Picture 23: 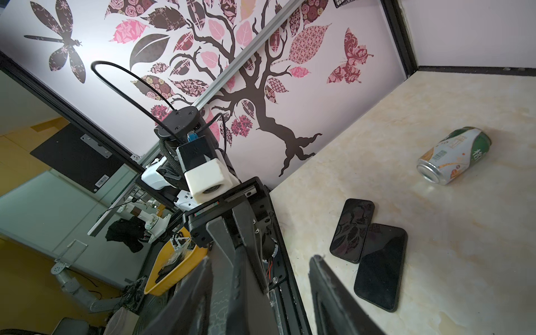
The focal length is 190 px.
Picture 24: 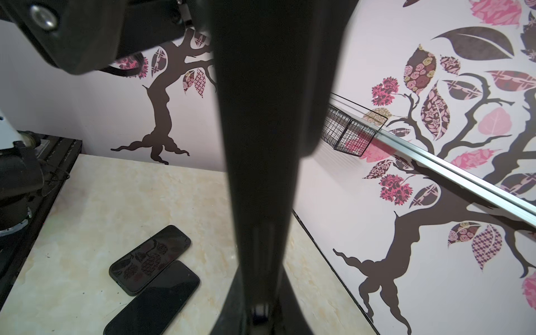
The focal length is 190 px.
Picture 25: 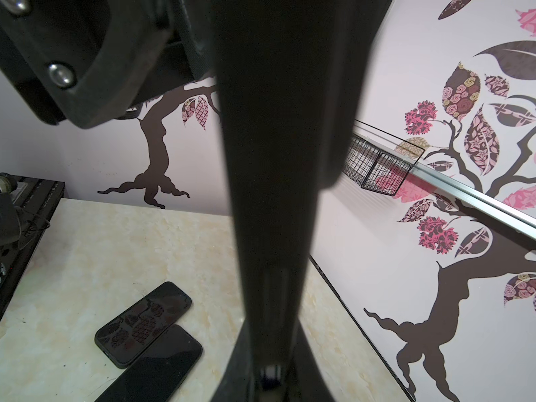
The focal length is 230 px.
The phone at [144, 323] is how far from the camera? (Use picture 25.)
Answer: 401 millimetres
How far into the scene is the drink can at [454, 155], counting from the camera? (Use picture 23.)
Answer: 369 millimetres
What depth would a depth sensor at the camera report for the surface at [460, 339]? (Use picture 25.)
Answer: 494 millimetres
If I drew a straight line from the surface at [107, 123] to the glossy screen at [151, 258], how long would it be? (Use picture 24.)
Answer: 451 millimetres
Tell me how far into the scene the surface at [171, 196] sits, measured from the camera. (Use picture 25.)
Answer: 760 millimetres
